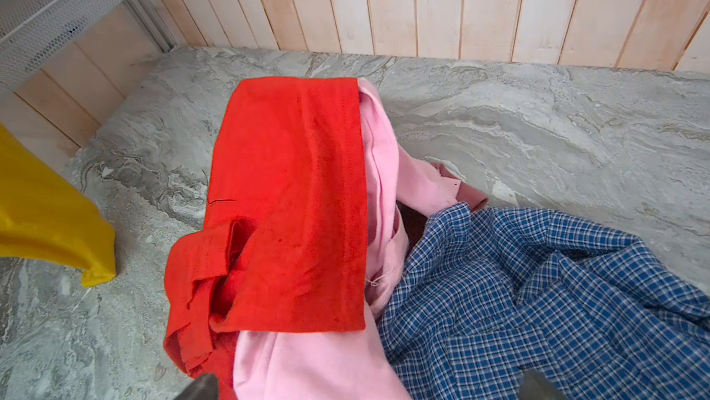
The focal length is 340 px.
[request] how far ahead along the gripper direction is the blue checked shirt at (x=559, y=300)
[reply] 11.7 cm.
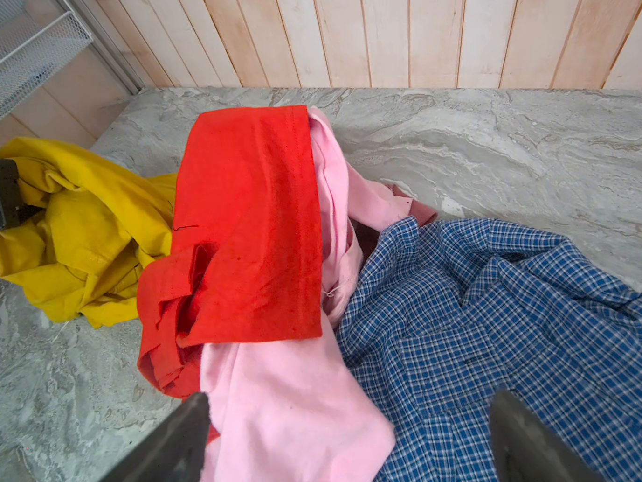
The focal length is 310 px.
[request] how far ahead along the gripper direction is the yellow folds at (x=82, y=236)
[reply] 23.2 cm.
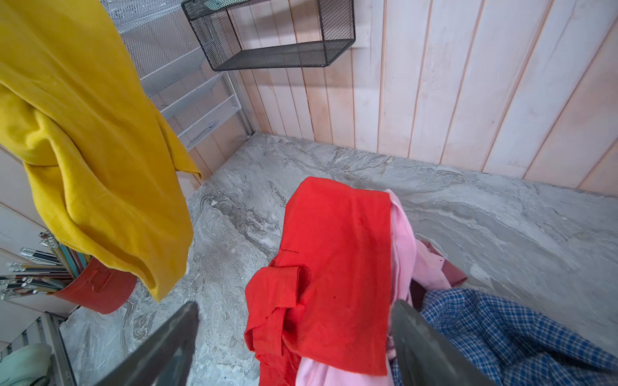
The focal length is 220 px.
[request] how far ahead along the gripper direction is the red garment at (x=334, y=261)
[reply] 13.8 cm.
